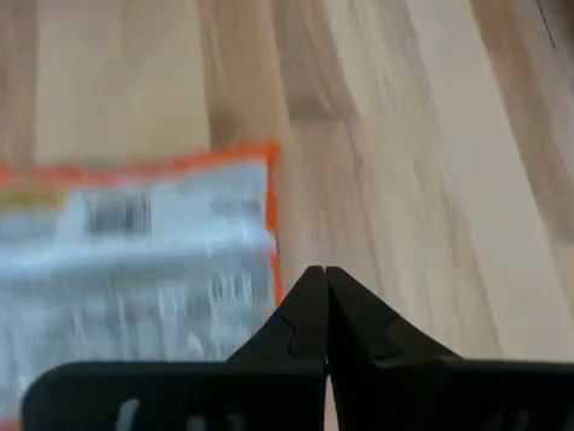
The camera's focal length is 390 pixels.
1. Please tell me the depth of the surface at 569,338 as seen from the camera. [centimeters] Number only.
19.9
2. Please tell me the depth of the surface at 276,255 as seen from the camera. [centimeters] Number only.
19.5
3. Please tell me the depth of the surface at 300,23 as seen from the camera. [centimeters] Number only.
24.4
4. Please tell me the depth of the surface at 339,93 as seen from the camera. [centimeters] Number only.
23.1
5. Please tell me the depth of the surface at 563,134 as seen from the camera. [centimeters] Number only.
23.9
